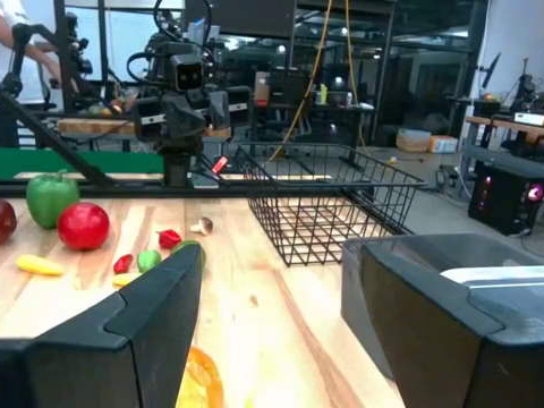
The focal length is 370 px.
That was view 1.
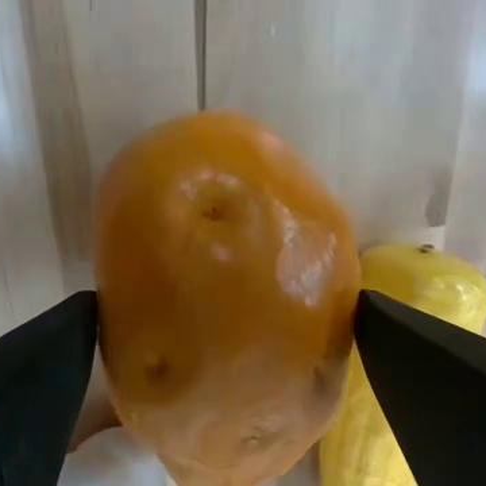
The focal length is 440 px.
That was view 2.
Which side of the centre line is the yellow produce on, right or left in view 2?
right

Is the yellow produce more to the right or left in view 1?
left

